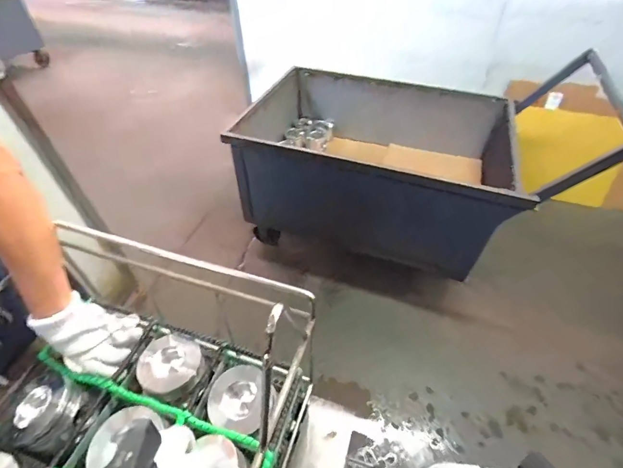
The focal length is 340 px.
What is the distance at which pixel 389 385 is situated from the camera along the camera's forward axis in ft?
4.338

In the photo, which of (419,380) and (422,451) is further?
(419,380)

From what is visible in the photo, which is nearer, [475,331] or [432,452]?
[432,452]

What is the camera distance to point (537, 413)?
49.74 inches

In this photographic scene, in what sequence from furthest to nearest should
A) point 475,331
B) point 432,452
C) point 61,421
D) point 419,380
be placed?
point 475,331
point 419,380
point 432,452
point 61,421

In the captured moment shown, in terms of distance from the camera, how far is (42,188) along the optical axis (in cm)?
110.6

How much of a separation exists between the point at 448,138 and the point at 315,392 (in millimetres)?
1377

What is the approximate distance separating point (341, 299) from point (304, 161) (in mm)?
613

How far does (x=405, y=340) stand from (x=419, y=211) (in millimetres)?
541

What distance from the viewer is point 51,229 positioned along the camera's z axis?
53.6 cm

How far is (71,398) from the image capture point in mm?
566

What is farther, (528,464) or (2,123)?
(2,123)

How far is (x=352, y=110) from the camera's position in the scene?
177.6 cm

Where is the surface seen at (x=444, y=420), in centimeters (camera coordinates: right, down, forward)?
(49.9, 69.5, 126.6)

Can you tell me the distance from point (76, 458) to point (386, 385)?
3.440 feet

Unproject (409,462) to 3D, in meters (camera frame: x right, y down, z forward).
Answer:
(0.338, 0.789, 1.170)

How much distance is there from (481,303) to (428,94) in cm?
95.7

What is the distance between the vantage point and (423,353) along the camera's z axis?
1.450m

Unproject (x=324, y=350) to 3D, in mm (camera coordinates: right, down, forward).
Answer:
(60, 548, 1591)

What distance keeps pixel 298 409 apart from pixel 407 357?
0.828m

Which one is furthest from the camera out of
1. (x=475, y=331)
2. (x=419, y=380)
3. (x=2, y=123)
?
(x=475, y=331)

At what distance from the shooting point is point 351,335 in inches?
58.22

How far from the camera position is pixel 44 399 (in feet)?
1.912
